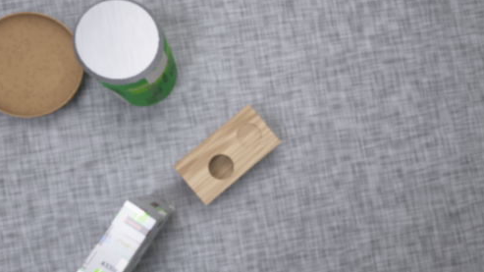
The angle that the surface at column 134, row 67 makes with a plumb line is 90°.
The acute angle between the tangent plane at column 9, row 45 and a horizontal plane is 27°.
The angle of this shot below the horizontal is 83°.
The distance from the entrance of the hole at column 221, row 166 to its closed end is 3 cm.
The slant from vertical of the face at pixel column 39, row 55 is 90°.
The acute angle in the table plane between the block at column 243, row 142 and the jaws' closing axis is 42°.
